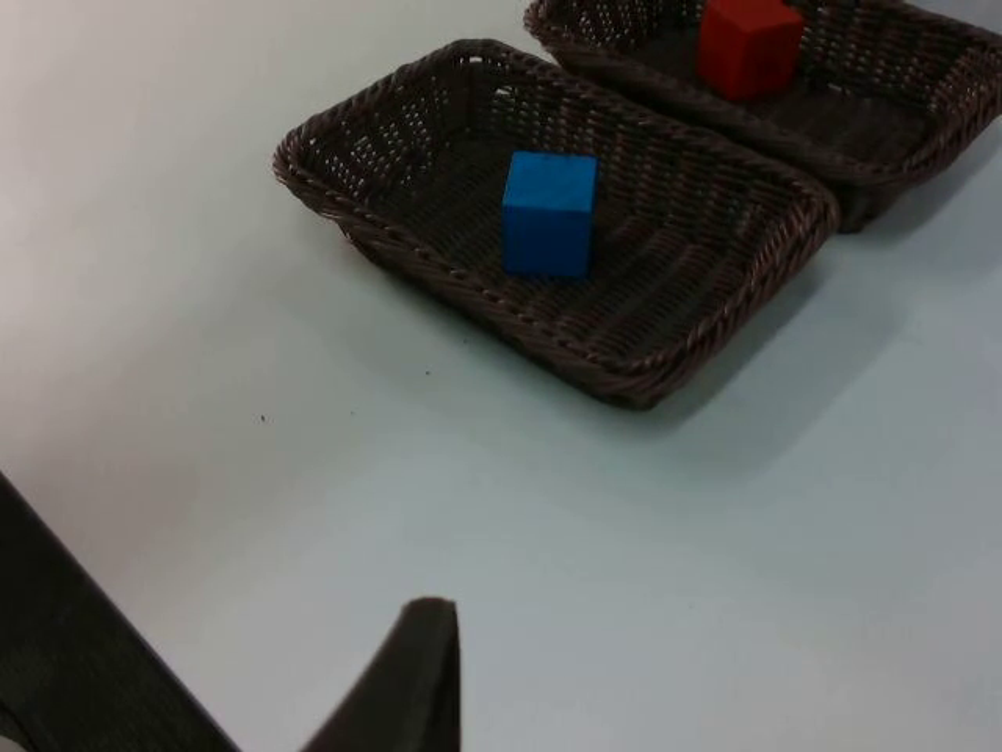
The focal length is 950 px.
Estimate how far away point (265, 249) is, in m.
0.602
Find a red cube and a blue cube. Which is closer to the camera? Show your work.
Red cube: at (749, 38), depth ≈ 62.5 cm
Blue cube: at (548, 204), depth ≈ 52.4 cm
Compare the depths: 52.4 < 62.5
Closer to the camera: blue cube
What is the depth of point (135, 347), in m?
0.548
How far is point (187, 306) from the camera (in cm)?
57.0
